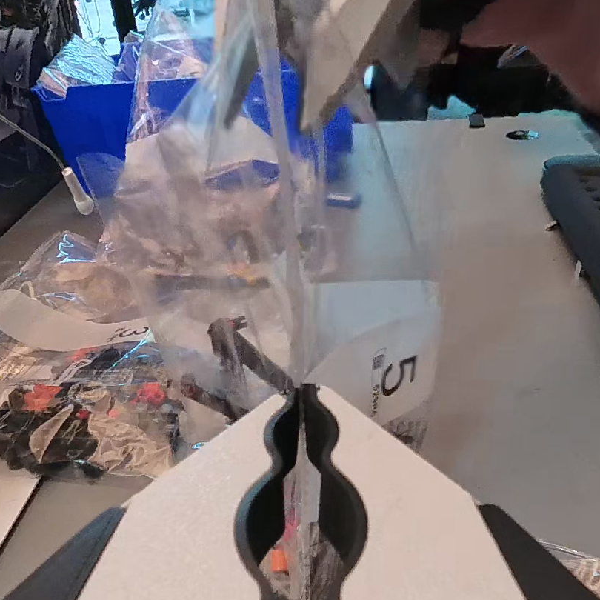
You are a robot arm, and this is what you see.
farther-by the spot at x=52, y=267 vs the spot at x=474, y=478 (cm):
18
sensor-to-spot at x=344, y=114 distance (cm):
19
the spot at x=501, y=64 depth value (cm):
134
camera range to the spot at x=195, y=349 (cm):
17
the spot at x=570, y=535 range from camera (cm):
25
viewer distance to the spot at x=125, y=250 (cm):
48
